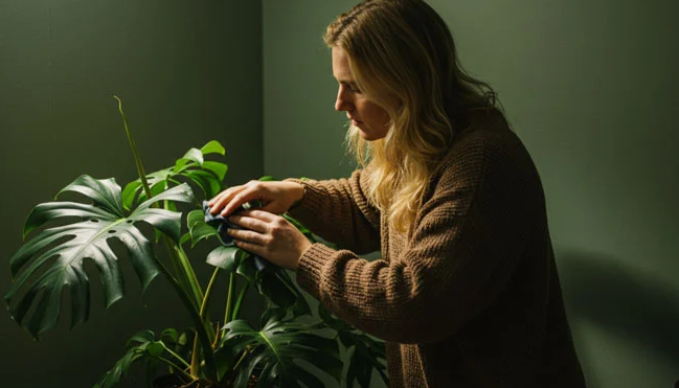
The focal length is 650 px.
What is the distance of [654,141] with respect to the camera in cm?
145

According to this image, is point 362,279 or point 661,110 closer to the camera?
point 362,279

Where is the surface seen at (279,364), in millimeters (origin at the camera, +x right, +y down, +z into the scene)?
(-124, 355, 1352)

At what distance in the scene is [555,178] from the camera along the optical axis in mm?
1612

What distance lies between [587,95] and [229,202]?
0.88 metres

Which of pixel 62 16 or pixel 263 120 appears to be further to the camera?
pixel 263 120

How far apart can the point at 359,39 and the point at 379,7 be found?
2.8 inches

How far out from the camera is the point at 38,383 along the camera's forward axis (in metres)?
1.76

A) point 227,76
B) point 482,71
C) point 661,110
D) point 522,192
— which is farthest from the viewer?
point 227,76

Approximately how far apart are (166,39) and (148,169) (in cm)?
41

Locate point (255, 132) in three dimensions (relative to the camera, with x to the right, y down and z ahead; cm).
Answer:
(-30, -22, 231)

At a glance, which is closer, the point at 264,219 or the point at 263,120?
the point at 264,219

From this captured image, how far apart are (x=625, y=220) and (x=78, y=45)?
4.86 feet

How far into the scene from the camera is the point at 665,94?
143 cm

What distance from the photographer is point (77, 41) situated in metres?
1.78

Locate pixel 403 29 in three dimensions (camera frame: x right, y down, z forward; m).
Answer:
(0.11, -0.29, 1.16)

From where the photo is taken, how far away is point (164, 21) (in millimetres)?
2005

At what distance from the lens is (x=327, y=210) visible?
1.51 m

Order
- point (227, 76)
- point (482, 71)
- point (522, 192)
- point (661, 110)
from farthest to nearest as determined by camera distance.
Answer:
point (227, 76) → point (482, 71) → point (661, 110) → point (522, 192)

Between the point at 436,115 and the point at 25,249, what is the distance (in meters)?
0.81

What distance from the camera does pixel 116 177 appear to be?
190cm

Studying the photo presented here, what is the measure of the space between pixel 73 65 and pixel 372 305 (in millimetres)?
1177

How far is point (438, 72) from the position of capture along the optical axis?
1.19 metres
